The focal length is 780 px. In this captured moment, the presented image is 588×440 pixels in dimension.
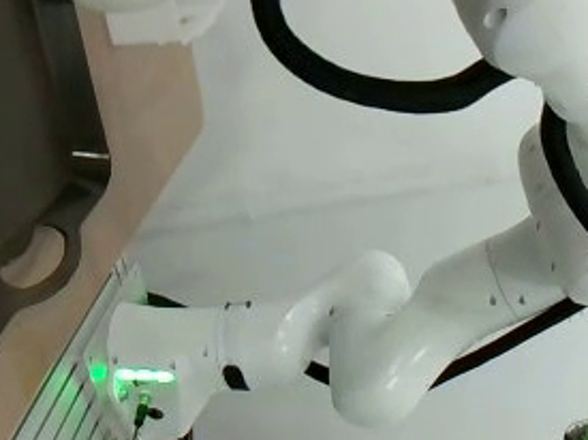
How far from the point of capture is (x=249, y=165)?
5.809 feet

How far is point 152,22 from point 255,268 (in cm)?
120.7

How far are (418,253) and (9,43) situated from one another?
54.51 inches

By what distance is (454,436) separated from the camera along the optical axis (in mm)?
2024

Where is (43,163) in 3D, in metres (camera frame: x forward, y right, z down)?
(0.570, -0.191, -0.043)

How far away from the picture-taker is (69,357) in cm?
90.1

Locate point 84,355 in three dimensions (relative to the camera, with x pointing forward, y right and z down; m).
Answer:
(0.939, -0.263, 0.170)

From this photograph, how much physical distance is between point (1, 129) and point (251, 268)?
54.96 inches

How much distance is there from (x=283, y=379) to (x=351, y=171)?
82.0 centimetres

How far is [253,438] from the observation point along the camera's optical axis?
6.899 ft

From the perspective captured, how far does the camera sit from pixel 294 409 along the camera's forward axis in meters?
2.04

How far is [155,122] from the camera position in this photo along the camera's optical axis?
84.7 cm

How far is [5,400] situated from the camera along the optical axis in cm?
47.5

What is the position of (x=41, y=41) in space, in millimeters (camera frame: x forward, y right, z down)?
(578, -199, -139)

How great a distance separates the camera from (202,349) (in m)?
0.99

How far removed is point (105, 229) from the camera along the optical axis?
679 mm
